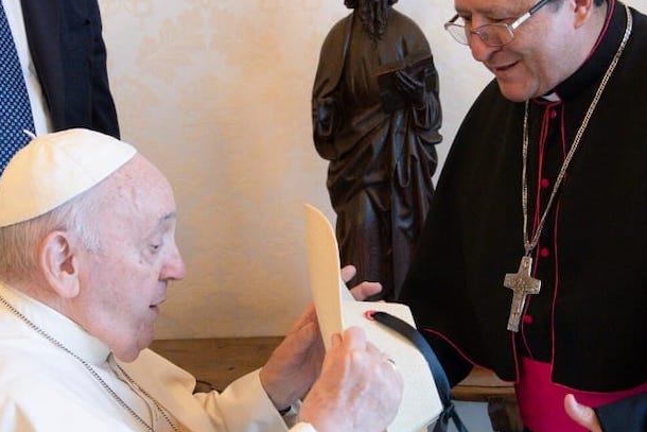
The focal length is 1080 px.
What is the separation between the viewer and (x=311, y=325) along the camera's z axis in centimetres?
219

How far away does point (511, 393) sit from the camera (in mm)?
2943

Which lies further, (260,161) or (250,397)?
(260,161)

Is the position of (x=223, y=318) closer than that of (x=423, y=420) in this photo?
No

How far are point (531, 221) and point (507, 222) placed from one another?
0.07 meters

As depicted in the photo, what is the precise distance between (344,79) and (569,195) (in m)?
1.14

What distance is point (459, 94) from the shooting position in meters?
3.58

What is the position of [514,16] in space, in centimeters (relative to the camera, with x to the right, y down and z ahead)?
(34, -35, 188)

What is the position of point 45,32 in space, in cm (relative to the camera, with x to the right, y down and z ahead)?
(-67, -44, 265)

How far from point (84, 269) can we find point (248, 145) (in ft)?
5.85

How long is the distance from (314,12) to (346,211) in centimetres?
80

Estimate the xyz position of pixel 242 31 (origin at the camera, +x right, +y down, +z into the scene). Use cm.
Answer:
(-26, -60, 356)

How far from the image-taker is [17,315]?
1.86 meters

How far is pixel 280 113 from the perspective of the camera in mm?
3599

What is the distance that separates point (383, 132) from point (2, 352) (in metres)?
1.51

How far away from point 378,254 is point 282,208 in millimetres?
688

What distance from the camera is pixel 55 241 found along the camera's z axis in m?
1.85

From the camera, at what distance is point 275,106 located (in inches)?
142

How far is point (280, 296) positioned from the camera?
3.71 meters

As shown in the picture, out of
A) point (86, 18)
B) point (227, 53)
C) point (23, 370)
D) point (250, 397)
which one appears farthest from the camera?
point (227, 53)

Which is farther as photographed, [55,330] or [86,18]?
[86,18]

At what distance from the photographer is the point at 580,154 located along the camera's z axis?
2063 millimetres

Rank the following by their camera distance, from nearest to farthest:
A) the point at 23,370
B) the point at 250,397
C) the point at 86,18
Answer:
the point at 23,370, the point at 250,397, the point at 86,18
